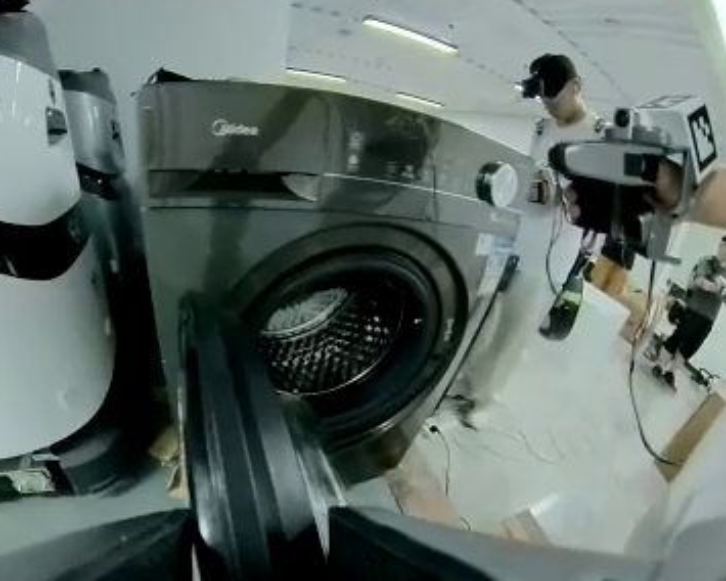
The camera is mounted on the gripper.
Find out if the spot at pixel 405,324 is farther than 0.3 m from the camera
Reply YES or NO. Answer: YES
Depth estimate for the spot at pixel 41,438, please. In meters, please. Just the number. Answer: 0.336
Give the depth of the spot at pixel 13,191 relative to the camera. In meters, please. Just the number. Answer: 0.285
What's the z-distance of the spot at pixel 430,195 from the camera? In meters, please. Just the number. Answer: 0.451
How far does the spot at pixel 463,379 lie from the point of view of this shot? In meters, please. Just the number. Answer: 1.725
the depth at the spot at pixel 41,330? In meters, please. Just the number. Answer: 0.343
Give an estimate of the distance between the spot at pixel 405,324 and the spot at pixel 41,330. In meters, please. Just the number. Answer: 0.690
